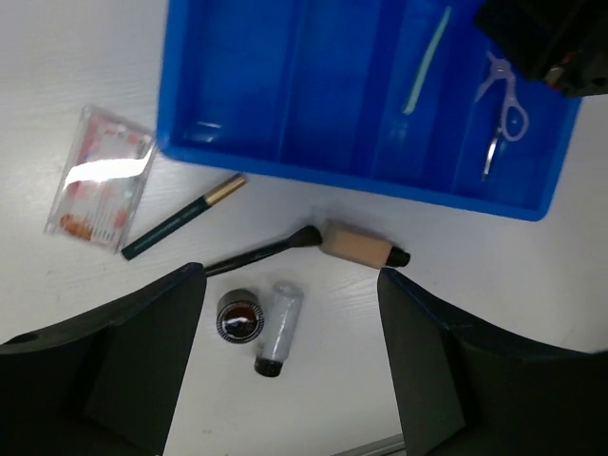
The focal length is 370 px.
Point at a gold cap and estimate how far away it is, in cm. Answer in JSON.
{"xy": [237, 180], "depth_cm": 34.9}
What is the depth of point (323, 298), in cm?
40.7
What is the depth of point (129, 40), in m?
0.312
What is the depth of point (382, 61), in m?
0.338
